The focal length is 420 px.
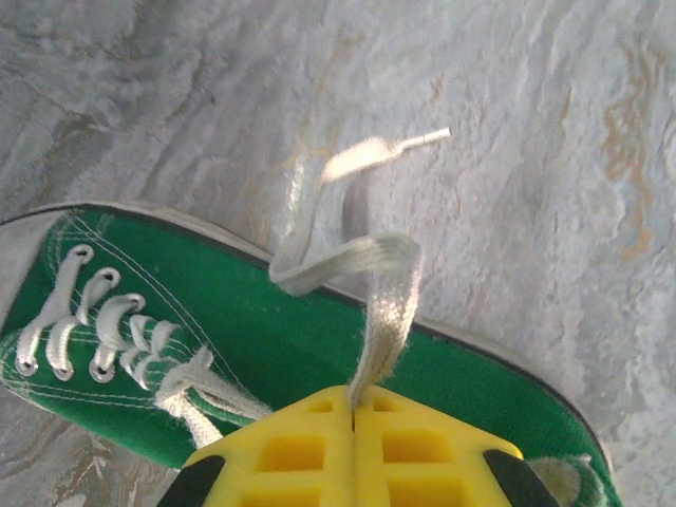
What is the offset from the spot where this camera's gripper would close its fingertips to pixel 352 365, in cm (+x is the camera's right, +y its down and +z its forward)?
(0.1, -0.4, 2.1)

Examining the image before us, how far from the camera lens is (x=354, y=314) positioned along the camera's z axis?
0.123m

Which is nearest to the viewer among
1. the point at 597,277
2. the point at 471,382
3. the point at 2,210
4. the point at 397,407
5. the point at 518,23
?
the point at 397,407

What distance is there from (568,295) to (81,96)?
0.270m

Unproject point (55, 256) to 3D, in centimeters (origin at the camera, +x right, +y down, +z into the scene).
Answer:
(-11.2, 0.1, 16.0)

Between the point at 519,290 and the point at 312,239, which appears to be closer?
the point at 519,290

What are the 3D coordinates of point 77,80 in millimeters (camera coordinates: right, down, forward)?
(-157, -103, 243)

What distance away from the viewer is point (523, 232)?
0.139 m

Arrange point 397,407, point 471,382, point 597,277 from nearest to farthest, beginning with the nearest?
point 397,407
point 471,382
point 597,277

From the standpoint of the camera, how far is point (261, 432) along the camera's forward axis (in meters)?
0.071

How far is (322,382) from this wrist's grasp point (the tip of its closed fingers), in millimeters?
21

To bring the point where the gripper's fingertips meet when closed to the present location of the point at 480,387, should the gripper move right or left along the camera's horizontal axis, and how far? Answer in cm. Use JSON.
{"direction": "right", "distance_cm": 3.3}

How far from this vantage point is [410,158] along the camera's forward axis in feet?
0.522

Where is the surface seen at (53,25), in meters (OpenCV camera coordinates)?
(-0.187, -0.147, 0.264)

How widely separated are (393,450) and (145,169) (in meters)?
0.190

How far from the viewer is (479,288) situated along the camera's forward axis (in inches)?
5.53

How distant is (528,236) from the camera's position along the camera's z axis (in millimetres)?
138

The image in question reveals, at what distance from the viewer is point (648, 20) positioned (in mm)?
140

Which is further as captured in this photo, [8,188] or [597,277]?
[8,188]

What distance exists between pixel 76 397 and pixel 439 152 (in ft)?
0.517

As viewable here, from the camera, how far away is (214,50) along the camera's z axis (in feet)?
0.685

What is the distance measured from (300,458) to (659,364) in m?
0.109

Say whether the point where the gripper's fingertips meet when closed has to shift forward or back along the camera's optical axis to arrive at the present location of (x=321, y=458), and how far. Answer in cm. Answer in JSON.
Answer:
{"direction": "back", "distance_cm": 2.3}

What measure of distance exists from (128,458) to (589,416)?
17.7 centimetres

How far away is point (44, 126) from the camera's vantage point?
24.5 centimetres

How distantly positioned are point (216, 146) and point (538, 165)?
139 millimetres

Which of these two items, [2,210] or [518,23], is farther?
[2,210]
